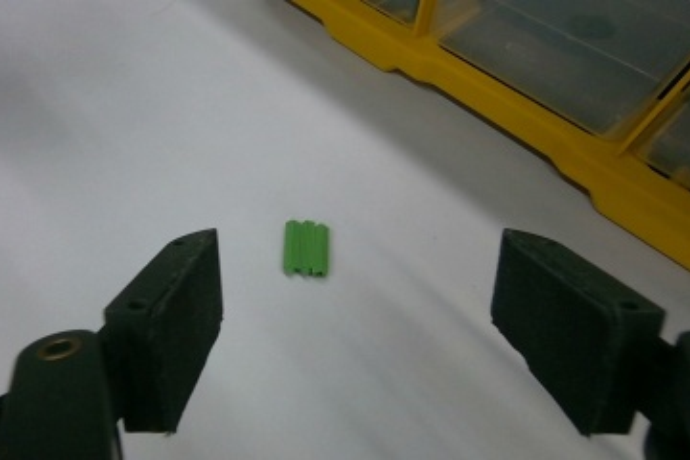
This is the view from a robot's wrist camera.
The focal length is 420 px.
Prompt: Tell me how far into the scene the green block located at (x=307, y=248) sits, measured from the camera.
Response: Somewhere near 18.5cm.

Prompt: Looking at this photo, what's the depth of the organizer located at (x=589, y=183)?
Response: Around 19.7cm.

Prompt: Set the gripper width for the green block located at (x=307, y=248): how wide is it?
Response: About 1.9cm across.

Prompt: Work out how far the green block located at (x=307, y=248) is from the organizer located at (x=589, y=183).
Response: Just about 13.7cm.

